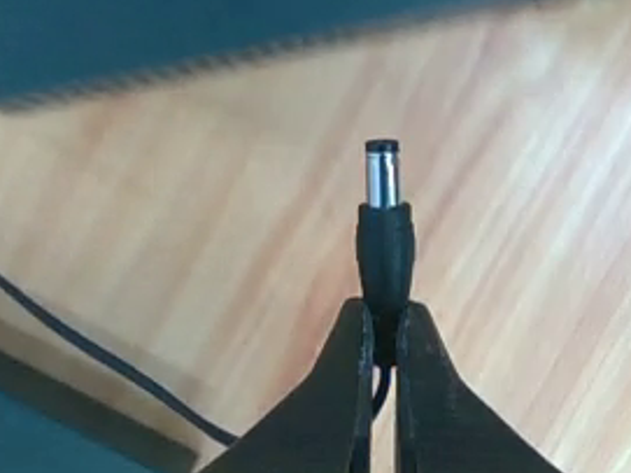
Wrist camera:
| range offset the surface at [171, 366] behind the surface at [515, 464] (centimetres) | 14.8 |
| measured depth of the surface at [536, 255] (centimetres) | 22.9 |
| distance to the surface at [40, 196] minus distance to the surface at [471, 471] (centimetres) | 14.8 |
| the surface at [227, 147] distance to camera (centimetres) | 22.9 |
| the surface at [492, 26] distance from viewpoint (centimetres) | 22.6 |
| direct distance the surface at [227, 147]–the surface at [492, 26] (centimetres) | 7.3 |
